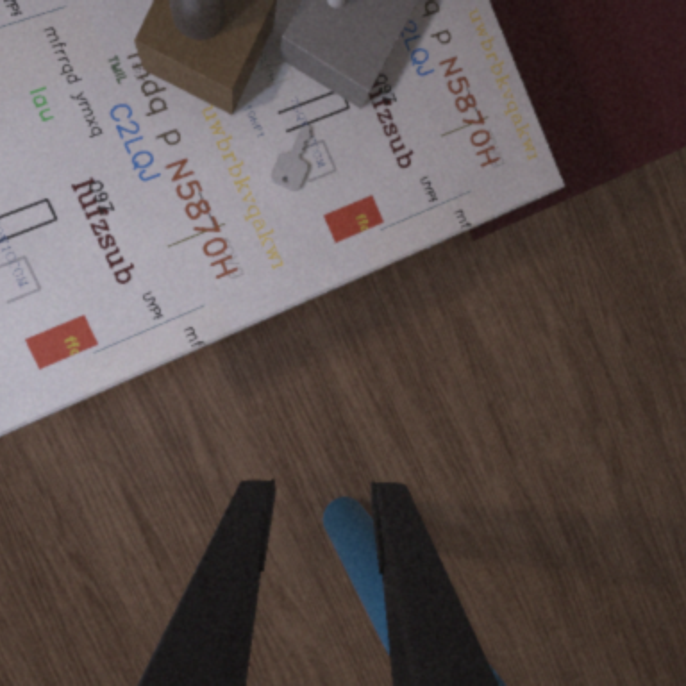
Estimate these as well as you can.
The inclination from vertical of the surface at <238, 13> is 90 degrees.
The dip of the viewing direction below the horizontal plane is 78 degrees.
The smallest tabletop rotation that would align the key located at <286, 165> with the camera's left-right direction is 67 degrees.
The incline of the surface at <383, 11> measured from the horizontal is 0 degrees.
